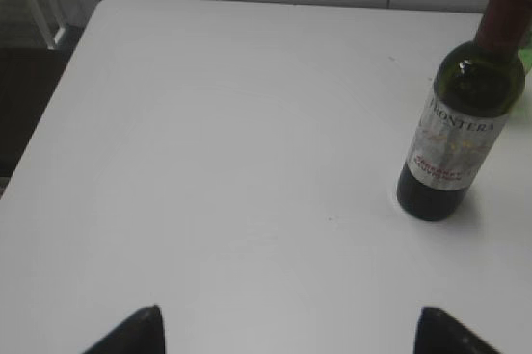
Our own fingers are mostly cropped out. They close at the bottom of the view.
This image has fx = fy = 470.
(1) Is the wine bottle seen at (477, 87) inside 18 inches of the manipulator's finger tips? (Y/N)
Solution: Y
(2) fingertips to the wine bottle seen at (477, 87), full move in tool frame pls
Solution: right 5.1 inches / up 1.6 inches / forward 9.3 inches
